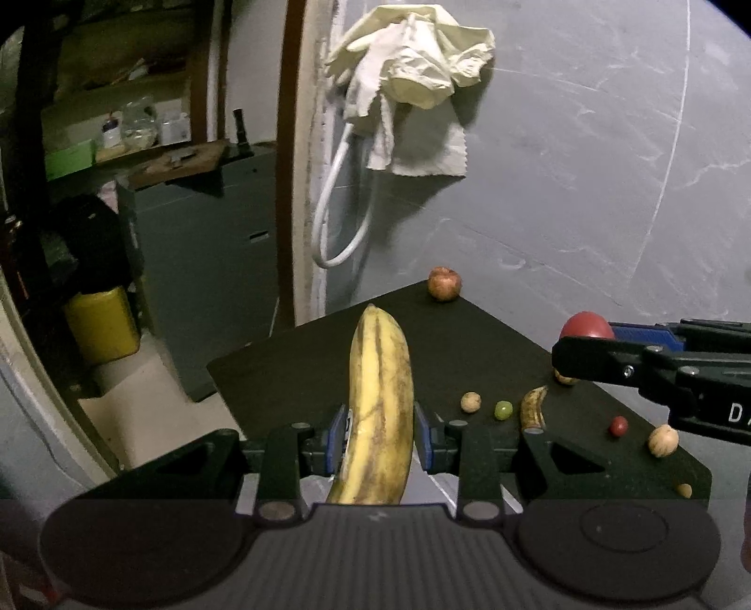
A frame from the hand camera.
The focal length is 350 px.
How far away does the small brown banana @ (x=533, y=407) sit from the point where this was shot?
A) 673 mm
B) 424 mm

B

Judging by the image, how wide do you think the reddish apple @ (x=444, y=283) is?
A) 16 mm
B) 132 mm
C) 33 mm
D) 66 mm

D

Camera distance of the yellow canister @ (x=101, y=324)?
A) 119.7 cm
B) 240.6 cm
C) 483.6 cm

A

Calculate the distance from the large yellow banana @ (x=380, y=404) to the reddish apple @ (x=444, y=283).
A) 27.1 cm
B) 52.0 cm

B

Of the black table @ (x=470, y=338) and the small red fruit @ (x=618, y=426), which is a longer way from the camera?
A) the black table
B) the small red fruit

A

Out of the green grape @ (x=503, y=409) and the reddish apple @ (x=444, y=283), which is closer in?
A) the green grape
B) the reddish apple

A

